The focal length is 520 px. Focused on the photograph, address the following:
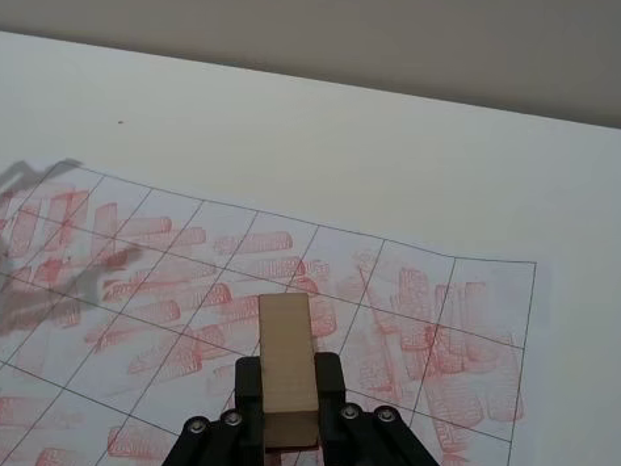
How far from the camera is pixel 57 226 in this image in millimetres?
260

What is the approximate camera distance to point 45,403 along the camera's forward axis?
0.196m

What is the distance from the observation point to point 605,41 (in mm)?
258

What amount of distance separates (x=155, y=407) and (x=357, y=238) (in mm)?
112

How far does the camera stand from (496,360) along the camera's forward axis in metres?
0.194

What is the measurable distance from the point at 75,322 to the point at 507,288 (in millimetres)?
184

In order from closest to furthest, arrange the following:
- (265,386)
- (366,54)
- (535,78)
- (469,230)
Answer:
(265,386) < (469,230) < (535,78) < (366,54)

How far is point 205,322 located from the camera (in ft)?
0.704

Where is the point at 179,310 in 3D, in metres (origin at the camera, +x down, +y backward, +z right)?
(0.034, -0.220, -0.057)

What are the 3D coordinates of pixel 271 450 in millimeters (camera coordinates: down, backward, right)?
(73, -171, -13)

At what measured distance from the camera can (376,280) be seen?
22.0 centimetres

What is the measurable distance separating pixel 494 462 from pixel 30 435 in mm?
167

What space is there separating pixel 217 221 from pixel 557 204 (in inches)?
6.18

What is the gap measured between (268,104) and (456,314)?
17.0 cm

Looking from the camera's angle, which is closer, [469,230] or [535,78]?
[469,230]

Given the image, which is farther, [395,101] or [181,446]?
[395,101]

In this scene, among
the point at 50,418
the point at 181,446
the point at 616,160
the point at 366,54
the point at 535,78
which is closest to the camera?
the point at 181,446

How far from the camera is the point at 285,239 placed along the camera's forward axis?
23.9 cm

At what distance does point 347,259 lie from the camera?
229 mm

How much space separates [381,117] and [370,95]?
0.024 meters

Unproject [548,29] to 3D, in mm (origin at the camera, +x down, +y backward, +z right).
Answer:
(-101, -265, 118)

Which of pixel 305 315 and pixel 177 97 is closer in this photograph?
pixel 305 315

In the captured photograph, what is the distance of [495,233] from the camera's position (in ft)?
0.760
